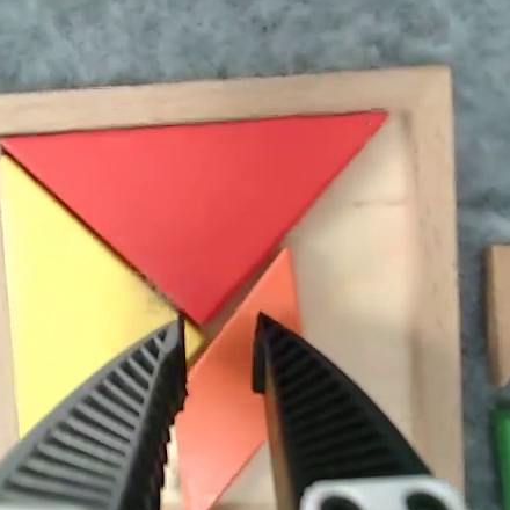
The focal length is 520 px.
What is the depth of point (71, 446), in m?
0.09
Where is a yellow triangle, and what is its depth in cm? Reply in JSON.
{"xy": [68, 310], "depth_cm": 13.3}
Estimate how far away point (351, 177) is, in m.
0.13
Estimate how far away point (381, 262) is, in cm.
13.5
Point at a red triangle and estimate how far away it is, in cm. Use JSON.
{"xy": [196, 204], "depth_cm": 13.0}
